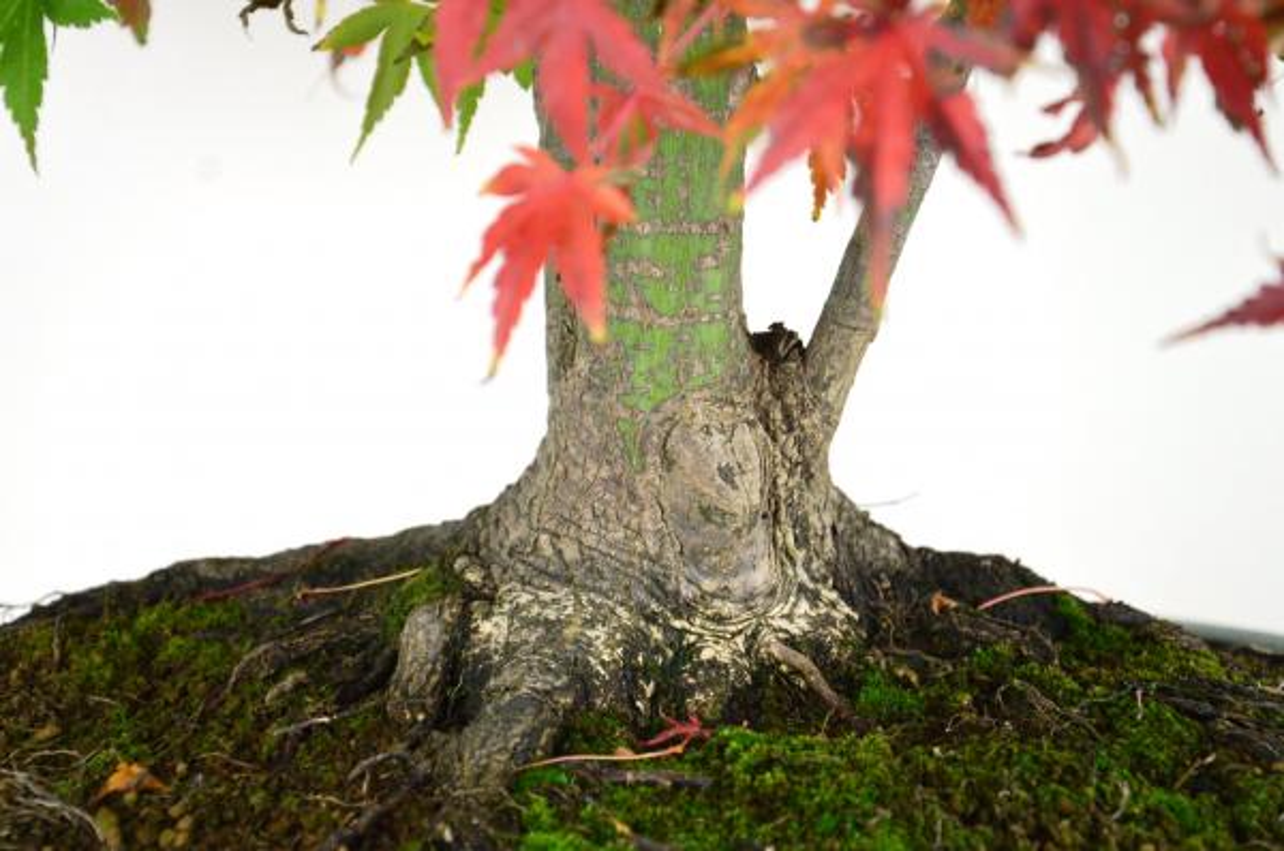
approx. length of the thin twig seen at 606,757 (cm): 4
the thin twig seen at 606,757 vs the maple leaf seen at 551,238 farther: thin twig
